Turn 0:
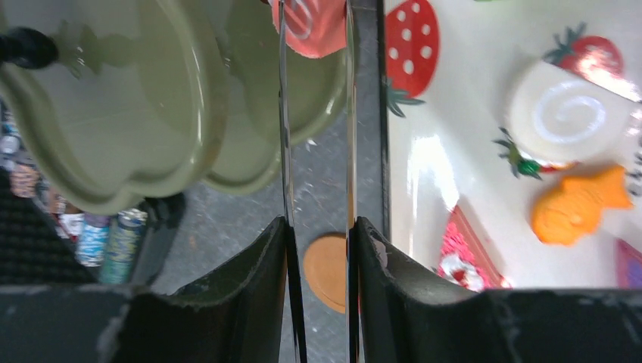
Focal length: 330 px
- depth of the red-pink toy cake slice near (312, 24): 156 millimeters
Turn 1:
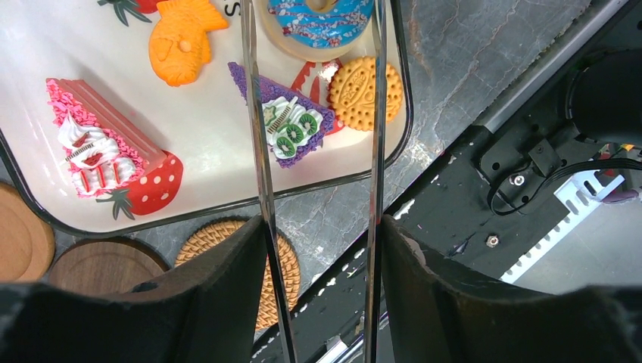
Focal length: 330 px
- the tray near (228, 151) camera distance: 231 millimeters
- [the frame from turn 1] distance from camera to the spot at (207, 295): 70 millimeters
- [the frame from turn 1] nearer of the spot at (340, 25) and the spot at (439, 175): the spot at (340, 25)
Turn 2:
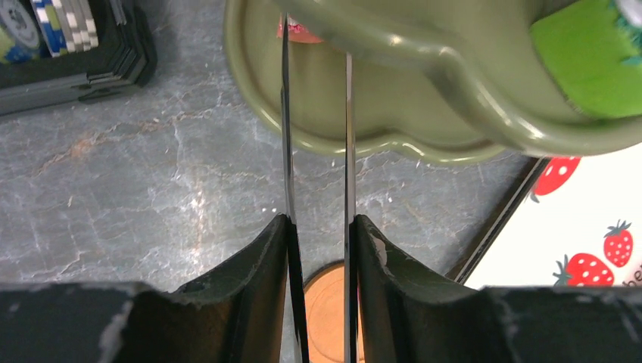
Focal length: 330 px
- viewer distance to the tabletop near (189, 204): 231 millimeters
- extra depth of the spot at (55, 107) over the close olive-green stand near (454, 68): 100 millimeters
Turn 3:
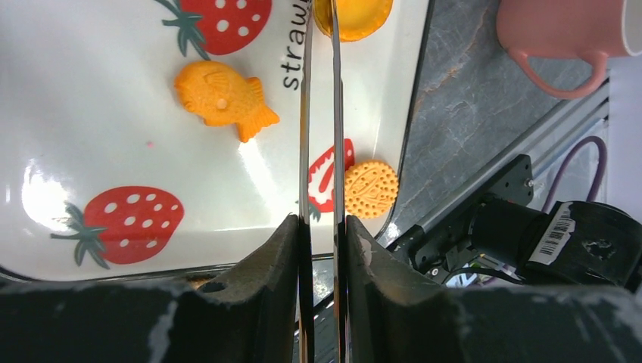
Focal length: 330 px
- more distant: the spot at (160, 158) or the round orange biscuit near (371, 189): the round orange biscuit near (371, 189)
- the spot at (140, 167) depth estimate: 186 millimeters
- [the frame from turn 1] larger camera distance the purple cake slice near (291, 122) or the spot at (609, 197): the spot at (609, 197)
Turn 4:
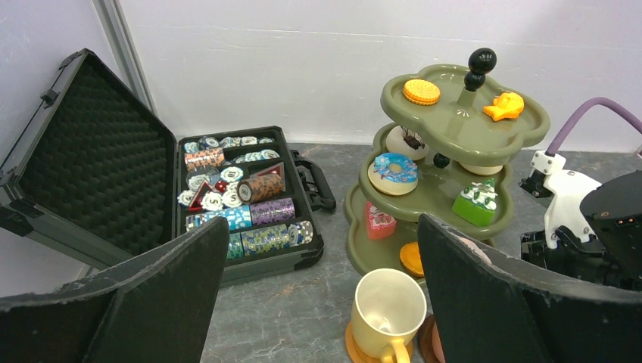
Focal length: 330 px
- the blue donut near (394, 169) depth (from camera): 452 millimeters
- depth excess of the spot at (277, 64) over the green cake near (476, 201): 255 millimeters
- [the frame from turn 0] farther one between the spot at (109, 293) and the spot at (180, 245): the spot at (180, 245)
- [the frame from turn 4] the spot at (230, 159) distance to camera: 630 millimeters
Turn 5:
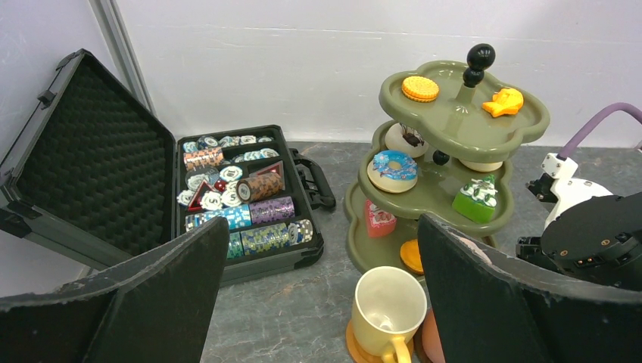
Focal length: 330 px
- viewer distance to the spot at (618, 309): 47 millimeters
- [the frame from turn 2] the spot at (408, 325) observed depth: 53 millimeters
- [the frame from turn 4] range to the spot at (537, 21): 611 millimeters
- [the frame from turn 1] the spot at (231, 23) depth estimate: 210 millimeters
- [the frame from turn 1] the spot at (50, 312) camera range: 35 millimeters
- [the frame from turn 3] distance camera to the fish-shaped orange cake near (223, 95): 184 millimeters
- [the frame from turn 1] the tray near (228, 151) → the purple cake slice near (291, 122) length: 63 millimeters
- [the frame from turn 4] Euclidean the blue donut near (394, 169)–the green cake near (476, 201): 112 millimeters
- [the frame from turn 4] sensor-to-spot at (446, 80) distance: 459 millimeters
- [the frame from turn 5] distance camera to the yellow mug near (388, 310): 424 millimeters
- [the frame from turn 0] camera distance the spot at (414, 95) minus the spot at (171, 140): 52 millimeters
